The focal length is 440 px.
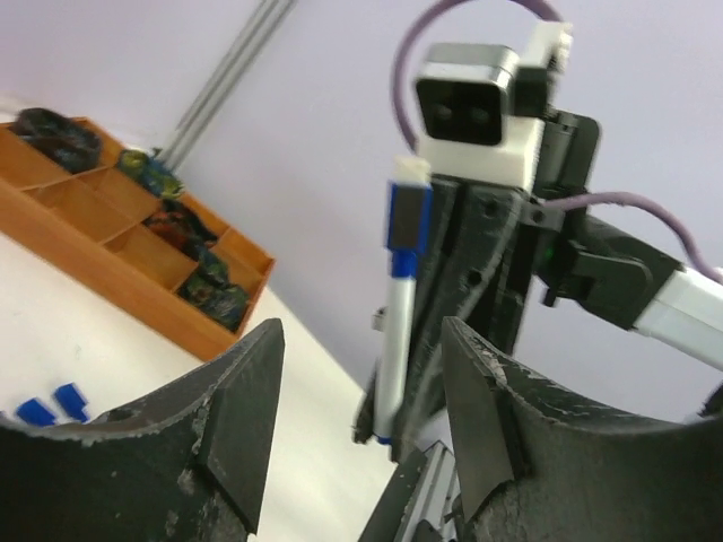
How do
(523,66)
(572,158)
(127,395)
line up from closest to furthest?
(523,66) < (572,158) < (127,395)

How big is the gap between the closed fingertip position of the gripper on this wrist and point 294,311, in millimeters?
676

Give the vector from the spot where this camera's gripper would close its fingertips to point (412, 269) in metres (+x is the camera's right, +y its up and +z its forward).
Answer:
(0.018, 0.019, 0.009)

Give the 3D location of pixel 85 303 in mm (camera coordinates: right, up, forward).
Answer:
(-285, -33, 438)

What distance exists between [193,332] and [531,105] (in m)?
0.412

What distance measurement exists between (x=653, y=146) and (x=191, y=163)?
79.0 centimetres

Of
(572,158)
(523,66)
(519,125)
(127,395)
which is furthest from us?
(127,395)

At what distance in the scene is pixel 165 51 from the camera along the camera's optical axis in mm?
699

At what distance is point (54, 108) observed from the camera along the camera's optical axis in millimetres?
638

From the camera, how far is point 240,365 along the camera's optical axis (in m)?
0.101

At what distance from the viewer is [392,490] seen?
565 mm

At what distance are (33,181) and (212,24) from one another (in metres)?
0.412

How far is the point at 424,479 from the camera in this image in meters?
0.630

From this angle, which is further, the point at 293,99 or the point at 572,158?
the point at 293,99

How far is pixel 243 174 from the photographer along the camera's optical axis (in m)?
0.824

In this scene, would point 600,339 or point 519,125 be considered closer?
point 519,125

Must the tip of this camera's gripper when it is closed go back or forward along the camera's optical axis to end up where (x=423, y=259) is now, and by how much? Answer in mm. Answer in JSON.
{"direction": "forward", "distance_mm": 54}

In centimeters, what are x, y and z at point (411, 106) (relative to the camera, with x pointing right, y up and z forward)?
(7.2, 27.2, 73.2)

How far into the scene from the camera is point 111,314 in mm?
452

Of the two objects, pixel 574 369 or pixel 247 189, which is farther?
pixel 247 189

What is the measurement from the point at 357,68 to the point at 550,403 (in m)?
0.764

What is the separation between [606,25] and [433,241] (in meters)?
0.634

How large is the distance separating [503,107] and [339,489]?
0.450 meters

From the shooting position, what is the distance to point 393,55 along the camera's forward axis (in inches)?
28.57

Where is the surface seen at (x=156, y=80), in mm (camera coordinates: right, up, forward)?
(-354, 316, 728)

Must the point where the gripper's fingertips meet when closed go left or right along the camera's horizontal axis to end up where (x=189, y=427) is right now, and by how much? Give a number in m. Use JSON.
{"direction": "left", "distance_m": 0.026}

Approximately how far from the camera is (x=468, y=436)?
107 millimetres
